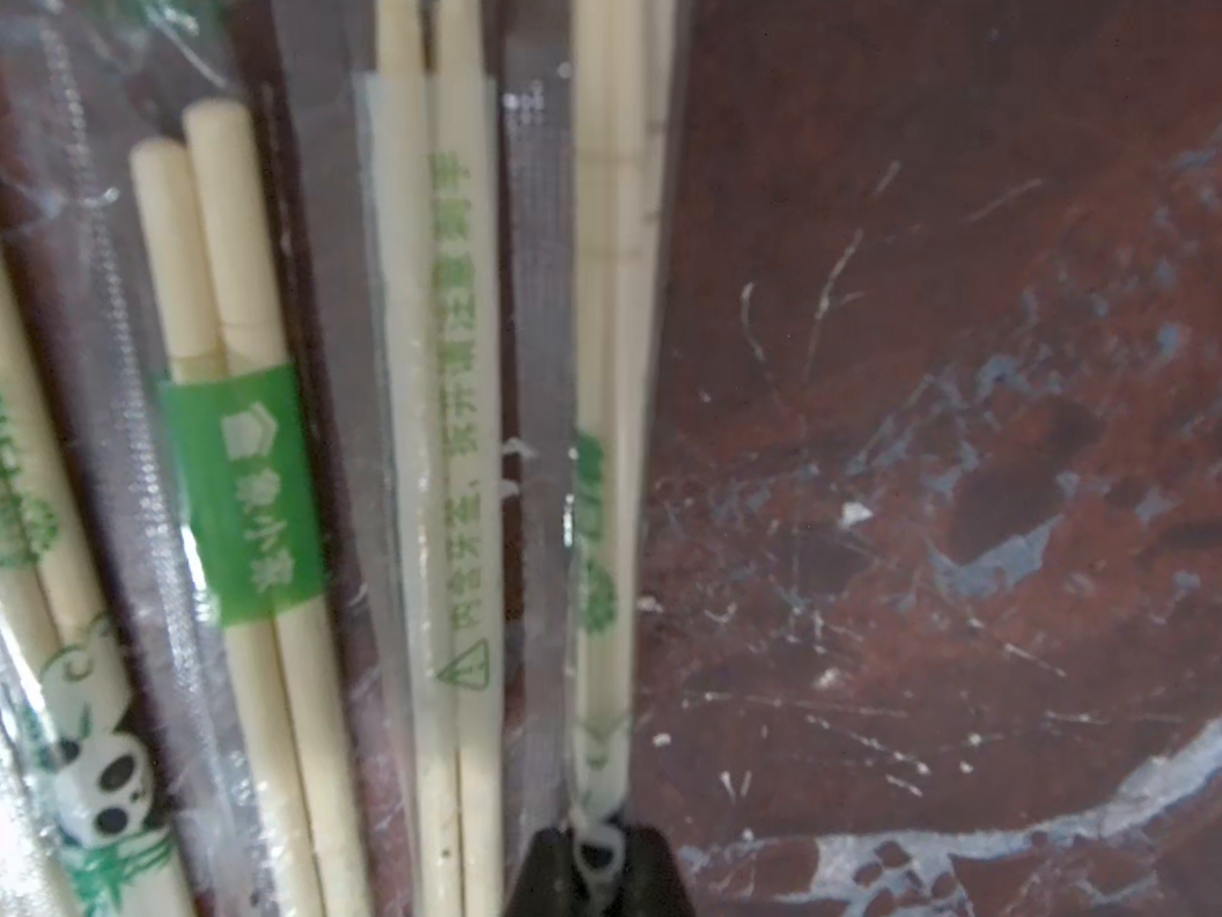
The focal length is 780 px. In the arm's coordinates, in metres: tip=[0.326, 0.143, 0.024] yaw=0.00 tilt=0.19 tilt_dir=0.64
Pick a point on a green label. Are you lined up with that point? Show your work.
Green label: pixel (235, 422)
Where the gripper would land: (582, 773)
Error right in the image ≈ -0.036 m
Error up in the image ≈ 0.051 m
Image right, in the arm's axes = (cos(yaw), sin(yaw)) = (cos(0.00), sin(0.00)) = (1.000, 0.000)
Image up, in the arm's axes = (-sin(yaw), cos(yaw)) = (0.000, 1.000)
Move = error right · image right + error up · image up = -0.036 · (1.000, 0.000) + 0.051 · (0.000, 1.000) = (-0.036, 0.051) m
Target = tip + move = (0.326, 0.143) + (-0.036, 0.051) = (0.290, 0.194) m
Length of the move = √((-0.036)² + 0.051²) = 0.062 m
Lined up (within 0.02 m)? 0.062 ≥ 0.02, so no
